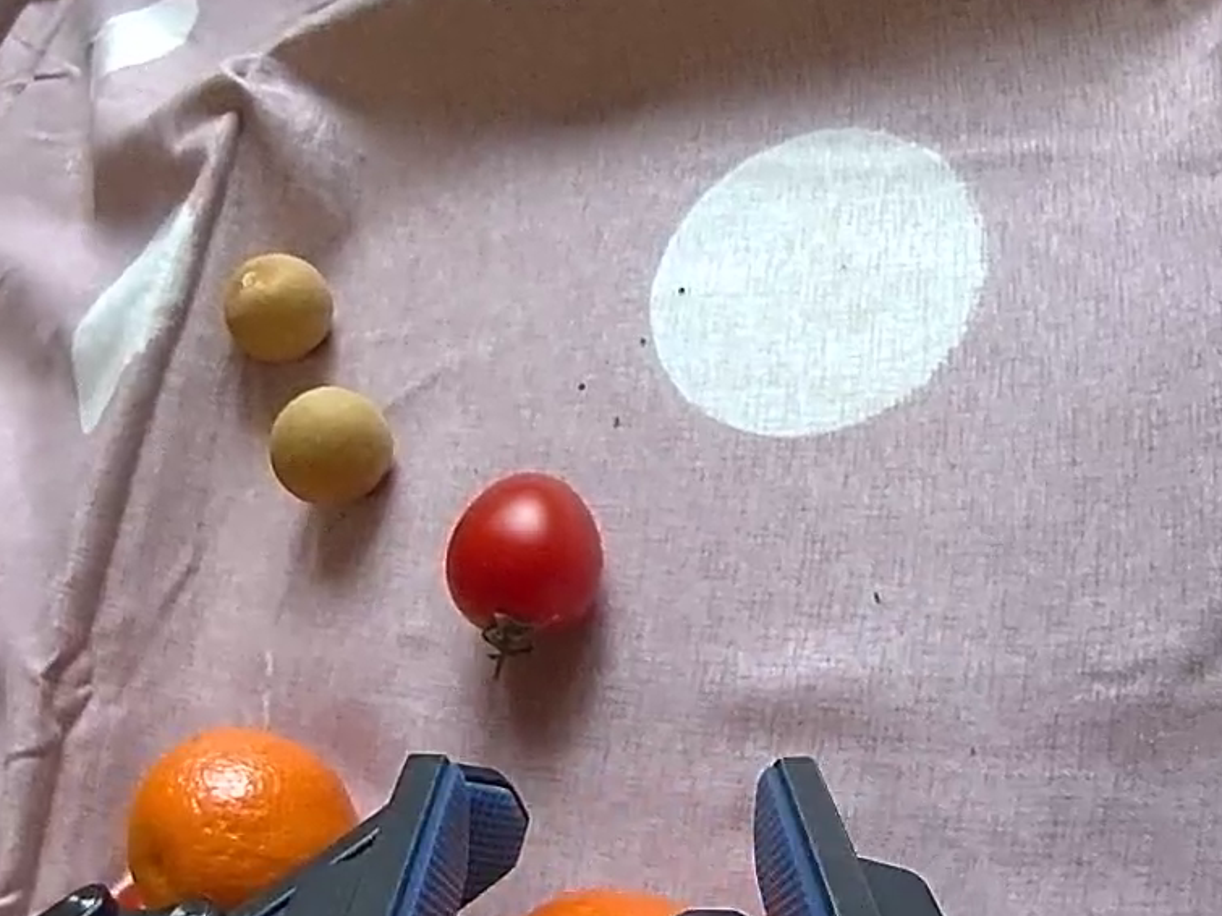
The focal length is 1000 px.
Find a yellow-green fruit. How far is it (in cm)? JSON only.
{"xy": [332, 437], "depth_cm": 20.0}
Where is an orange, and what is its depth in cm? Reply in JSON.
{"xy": [232, 809], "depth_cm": 15.4}
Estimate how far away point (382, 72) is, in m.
0.240
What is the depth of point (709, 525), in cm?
17.6
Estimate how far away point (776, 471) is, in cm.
17.4
